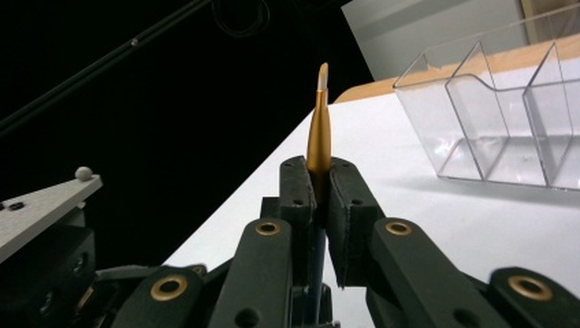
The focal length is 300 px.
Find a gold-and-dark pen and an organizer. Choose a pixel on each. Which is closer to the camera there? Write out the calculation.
Gold-and-dark pen: pixel (319, 160), depth ≈ 10.7 cm
Organizer: pixel (489, 88), depth ≈ 18.2 cm
Depths: 10.7 < 18.2
Closer: gold-and-dark pen
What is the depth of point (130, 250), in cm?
107.6
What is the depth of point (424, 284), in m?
0.05
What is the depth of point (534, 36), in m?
0.20
